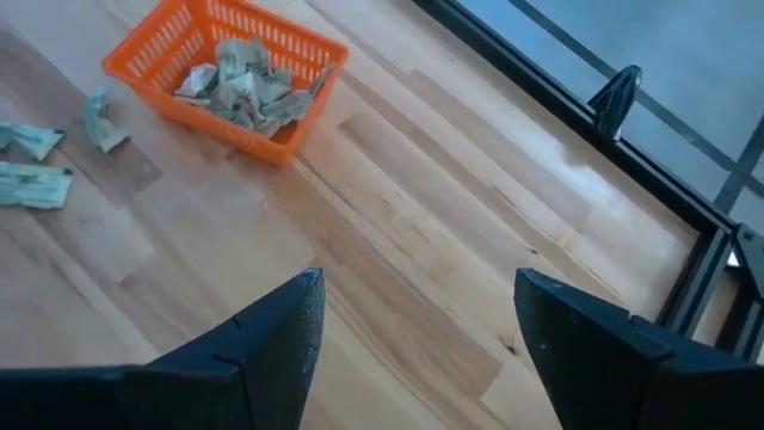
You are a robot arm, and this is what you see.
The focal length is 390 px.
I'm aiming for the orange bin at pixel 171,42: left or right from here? From what I can see, left.
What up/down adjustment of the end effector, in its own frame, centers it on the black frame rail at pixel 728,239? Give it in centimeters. The gripper should go 9.3 cm down.
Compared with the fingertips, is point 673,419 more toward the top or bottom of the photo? Point 673,419 is nearer the bottom of the photo than the fingertips.
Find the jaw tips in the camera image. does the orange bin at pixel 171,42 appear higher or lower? The orange bin at pixel 171,42 is higher in the camera image.
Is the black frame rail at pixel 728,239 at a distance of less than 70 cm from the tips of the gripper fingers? yes
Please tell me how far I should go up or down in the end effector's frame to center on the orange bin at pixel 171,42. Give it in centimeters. It's 7.9 cm up.
